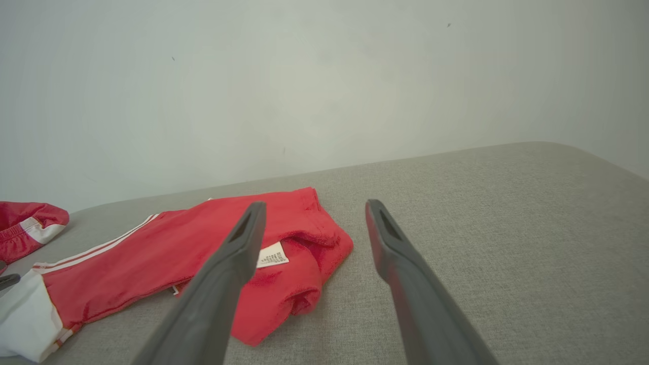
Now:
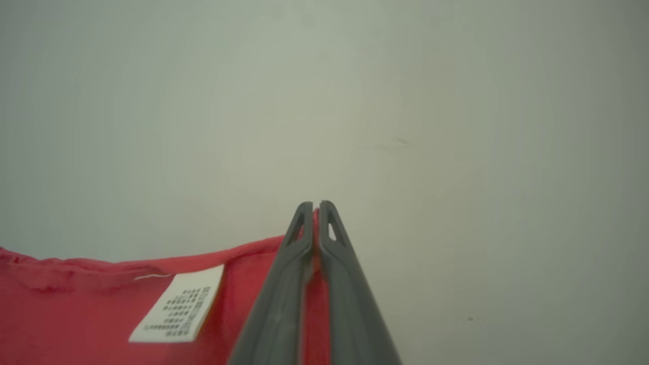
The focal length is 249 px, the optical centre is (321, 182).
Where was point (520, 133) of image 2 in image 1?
out of view
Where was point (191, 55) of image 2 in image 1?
out of view
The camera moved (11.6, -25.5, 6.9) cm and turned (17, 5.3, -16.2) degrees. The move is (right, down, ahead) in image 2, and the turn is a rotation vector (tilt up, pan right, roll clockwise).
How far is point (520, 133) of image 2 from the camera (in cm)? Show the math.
In image 1: out of view, so can't triangulate
Estimated depth: about 33.8 cm
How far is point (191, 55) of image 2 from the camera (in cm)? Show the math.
In image 1: out of view, so can't triangulate
Estimated depth: about 39.6 cm
